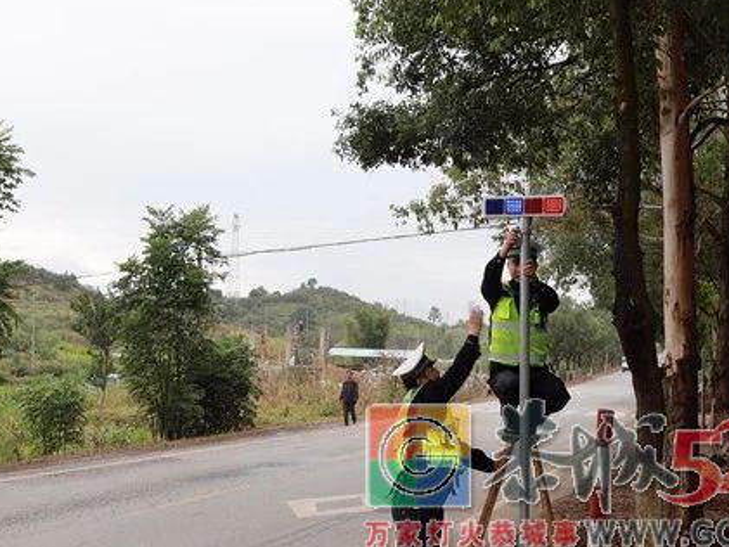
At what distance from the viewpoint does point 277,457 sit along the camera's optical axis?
17.3 metres

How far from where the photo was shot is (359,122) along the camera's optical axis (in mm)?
12719

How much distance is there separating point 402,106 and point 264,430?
14.2 m

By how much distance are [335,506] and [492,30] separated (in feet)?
19.5

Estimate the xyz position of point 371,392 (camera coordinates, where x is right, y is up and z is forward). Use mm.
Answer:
(265, -4645, 37675)

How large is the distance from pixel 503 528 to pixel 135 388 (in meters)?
15.2

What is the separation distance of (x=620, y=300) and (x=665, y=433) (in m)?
0.97

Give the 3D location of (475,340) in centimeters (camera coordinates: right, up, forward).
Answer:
(61, -37, 534)

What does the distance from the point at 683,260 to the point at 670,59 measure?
160 centimetres

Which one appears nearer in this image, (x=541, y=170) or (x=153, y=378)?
(x=541, y=170)

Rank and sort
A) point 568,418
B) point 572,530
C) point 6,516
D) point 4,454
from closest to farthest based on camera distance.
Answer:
point 572,530
point 6,516
point 4,454
point 568,418

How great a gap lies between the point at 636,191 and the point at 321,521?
6.30m

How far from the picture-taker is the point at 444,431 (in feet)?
17.4

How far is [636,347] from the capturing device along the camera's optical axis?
608cm

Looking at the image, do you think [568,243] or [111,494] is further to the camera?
[568,243]

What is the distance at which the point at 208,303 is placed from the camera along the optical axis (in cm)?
2221

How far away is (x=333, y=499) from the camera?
12.5 m

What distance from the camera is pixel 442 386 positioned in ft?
17.5

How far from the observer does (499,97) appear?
11502 millimetres

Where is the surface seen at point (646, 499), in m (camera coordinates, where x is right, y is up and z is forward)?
(1.56, -1.25, 5.39)

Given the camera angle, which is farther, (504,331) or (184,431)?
(184,431)

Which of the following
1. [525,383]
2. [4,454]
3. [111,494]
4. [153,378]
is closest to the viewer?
[525,383]

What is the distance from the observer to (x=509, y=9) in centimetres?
830
